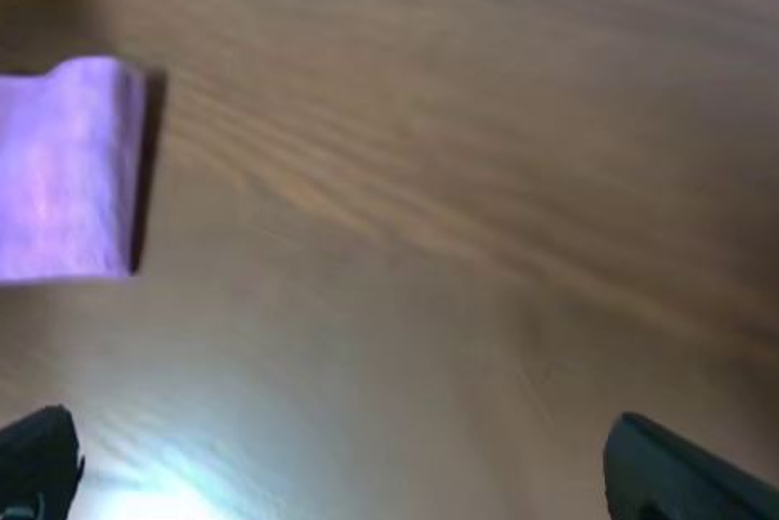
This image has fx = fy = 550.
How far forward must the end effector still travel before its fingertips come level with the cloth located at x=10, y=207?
9.5 inches
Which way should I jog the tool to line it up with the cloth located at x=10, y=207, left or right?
left
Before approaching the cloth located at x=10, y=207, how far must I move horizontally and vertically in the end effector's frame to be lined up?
left: 7.9 inches, down: 1.6 inches
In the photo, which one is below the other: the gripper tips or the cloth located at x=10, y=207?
the gripper tips
